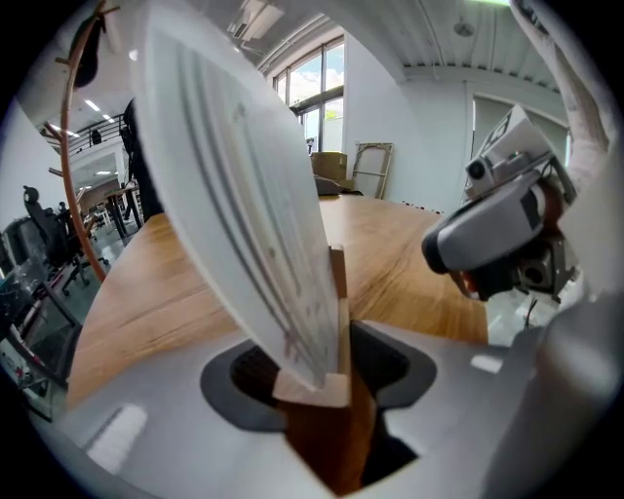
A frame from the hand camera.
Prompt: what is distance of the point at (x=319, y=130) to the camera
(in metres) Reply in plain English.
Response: I'd estimate 3.25 metres.

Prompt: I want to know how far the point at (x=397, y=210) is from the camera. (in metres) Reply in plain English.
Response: I'd say 0.54 metres.

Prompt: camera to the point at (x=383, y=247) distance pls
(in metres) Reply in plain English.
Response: Close to 0.25 metres.

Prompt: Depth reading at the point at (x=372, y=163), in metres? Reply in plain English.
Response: The depth is 2.34 metres.

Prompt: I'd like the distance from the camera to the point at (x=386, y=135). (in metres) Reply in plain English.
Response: Roughly 2.00 metres from the viewpoint.

